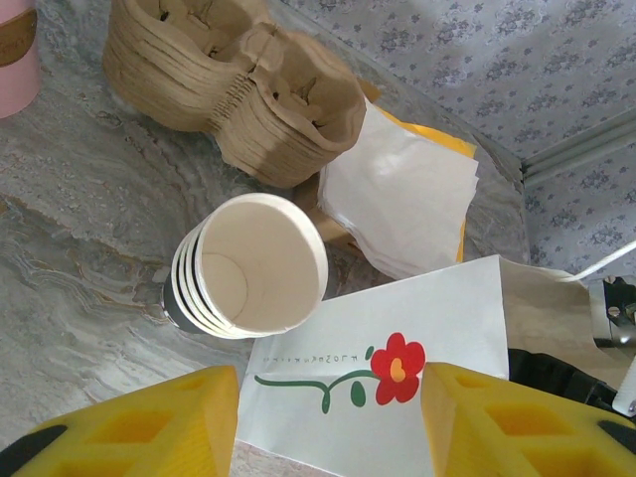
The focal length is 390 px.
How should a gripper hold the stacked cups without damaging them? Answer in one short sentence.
Grip the sides of the stack gently so the thin walls aren't crushed.

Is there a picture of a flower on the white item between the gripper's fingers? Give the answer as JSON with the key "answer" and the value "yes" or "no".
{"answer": "yes"}

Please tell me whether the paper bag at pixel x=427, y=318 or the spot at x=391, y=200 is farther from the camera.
spot at x=391, y=200

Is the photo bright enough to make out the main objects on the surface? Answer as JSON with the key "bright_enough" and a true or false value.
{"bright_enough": true}

